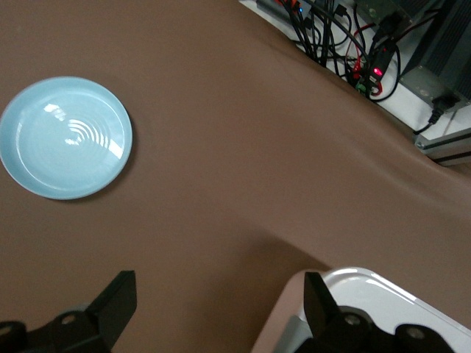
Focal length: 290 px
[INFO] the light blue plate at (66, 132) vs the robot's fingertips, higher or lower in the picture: higher
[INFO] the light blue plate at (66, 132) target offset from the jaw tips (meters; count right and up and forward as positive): [-0.252, +0.111, +0.279]
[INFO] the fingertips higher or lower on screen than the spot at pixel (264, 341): higher
